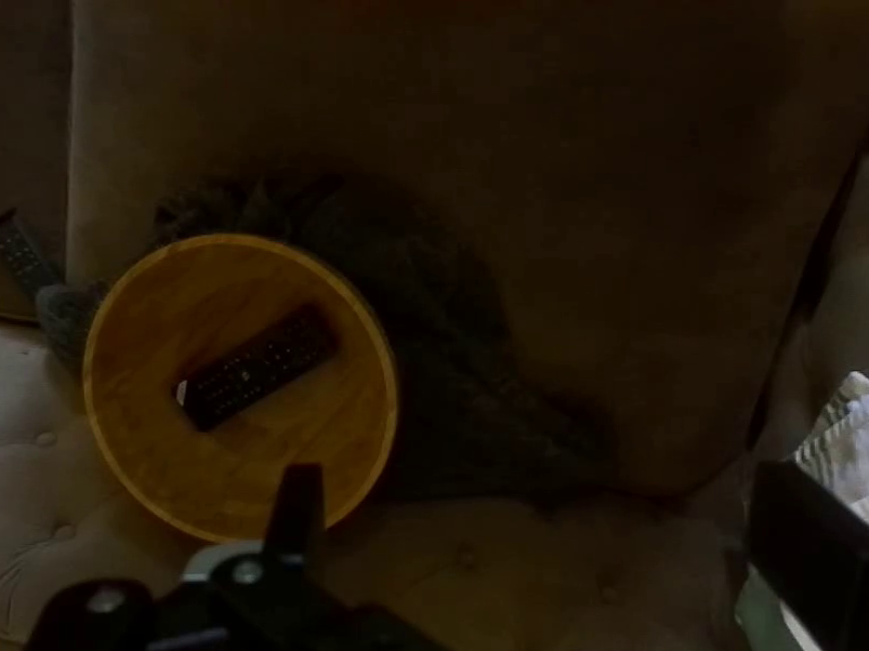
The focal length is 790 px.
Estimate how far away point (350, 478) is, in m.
0.72
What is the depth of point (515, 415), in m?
0.78
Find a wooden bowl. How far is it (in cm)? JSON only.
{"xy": [264, 460], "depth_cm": 80.1}
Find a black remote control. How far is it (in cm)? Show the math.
Pixel: (255, 370)
Edge pixels: (241, 344), (271, 394)
Apparent span = √((271 - 241)² + (394 - 344)²) = 58 px
Actual span ≈ 5.7 cm
Distance from the camera = focal length × actual span / apparent span = 790 × 5.7 / 58 = 77.6 cm
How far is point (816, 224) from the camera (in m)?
0.76
